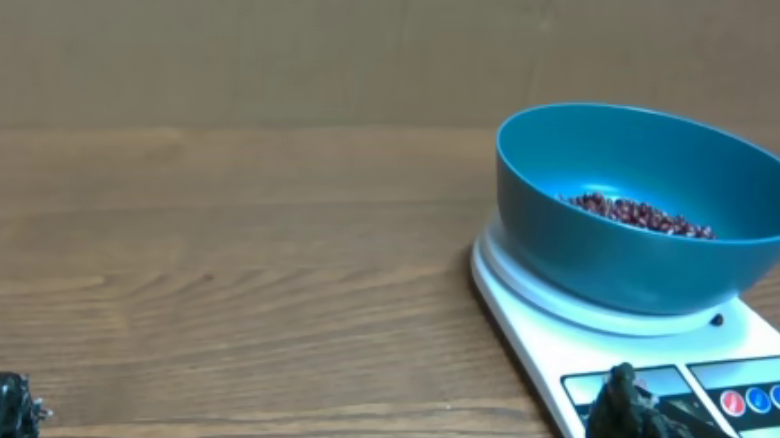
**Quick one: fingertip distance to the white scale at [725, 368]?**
roughly 12.1 inches

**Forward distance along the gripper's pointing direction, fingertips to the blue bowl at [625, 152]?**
roughly 12.2 inches

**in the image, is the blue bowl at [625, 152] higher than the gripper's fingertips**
yes

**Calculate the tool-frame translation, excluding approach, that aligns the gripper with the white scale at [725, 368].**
8.4 inches to the right and 5.6 inches down

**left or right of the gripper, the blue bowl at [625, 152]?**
right

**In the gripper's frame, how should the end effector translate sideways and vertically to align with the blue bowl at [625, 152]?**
8.4 inches to the right and 3.0 inches down

